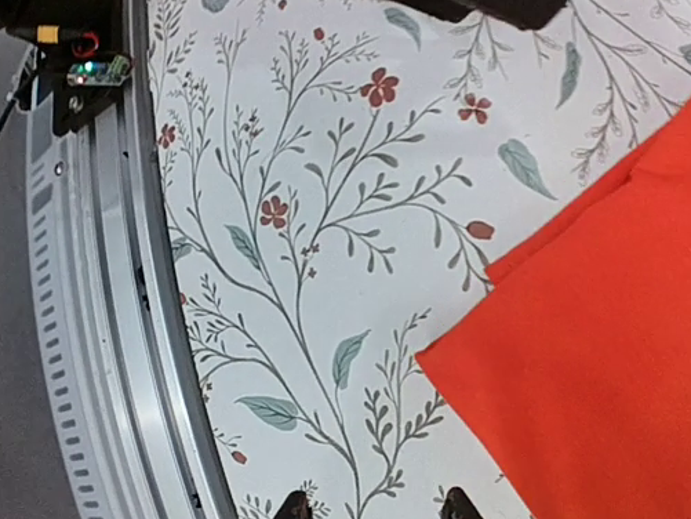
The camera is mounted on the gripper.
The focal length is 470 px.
Question: Can you tell how far the metal rail near 134,355 is from the camera in inches?
Answer: 9.7

Question: What distance is the floral cover near 327,216 from the camera at in inches?
Answer: 8.3

Question: Pixel 366,249 is how far from the camera in inches?
Answer: 8.0

Question: Pixel 562,445 is it farther from camera than pixel 8,2? Yes or no?
Answer: No.

Question: What's the range from the camera to pixel 666,376 in inches?
Answer: 5.2

Question: Where along the depth axis is pixel 14,232, counting from the camera in inches?
Answer: 12.2

Question: What distance is pixel 451,108 from the camera at in inches?
Answer: 7.8

